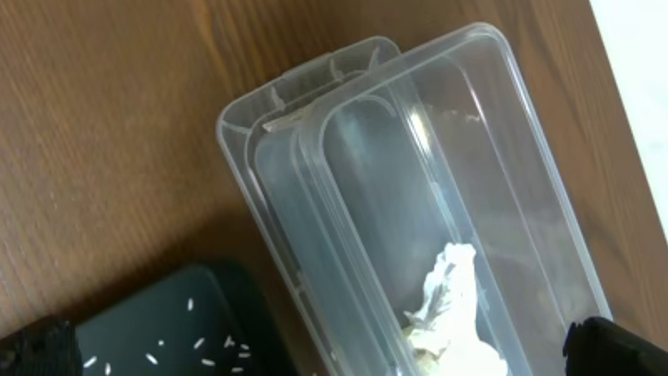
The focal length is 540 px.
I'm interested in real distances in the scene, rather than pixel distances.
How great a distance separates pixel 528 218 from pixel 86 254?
25.2cm

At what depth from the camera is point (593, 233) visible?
480mm

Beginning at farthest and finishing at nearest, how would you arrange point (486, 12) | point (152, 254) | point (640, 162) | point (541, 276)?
point (640, 162) > point (486, 12) > point (541, 276) > point (152, 254)

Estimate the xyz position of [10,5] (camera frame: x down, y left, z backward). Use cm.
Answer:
(-9.0, 16.1, -25.9)

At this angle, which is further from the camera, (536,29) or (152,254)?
(536,29)

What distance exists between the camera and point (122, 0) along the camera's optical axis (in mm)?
286

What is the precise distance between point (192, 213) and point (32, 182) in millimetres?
83

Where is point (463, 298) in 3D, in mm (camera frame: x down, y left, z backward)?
(73, -86, -367)

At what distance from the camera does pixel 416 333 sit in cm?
35.0

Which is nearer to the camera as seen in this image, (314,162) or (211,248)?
(314,162)

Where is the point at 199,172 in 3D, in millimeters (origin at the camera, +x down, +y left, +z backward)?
(-9, 77, -308)

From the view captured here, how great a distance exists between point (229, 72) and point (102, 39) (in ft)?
0.235

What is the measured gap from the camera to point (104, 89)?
0.924ft

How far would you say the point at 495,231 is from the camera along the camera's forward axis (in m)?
0.368

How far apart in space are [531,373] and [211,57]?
13.06 inches

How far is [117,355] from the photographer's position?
0.929 ft

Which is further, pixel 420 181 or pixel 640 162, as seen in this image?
pixel 640 162

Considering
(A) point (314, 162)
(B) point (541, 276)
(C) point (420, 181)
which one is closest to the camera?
(A) point (314, 162)

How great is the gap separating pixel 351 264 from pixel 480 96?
0.125 meters

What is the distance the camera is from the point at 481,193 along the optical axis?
36.0 cm

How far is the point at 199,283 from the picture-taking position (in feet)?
1.000

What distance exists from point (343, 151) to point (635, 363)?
0.917 feet

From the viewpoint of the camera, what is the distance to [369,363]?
320 mm
